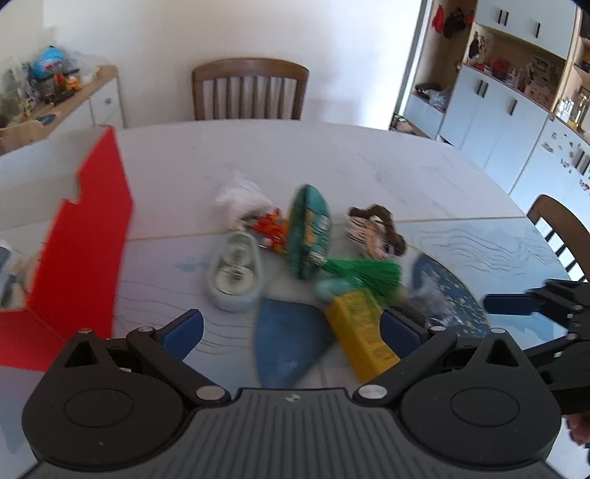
Does the spot at x=299, y=272 fall at a range of less than 400 millimeters from the camera? Answer yes or no. Yes.
Let me know the depth of the spot at x=422, y=181. (in millimetres) No need to be exact. Leave out the unit. 412
I want to know how far the spot at x=430, y=226 is from the spot at x=228, y=105. (in millimetres) No need to be exact. Leave out the unit. 946
What distance separates the spot at x=430, y=226 from the camera, in millimetres? No need to be exact. Leave out the unit. 332
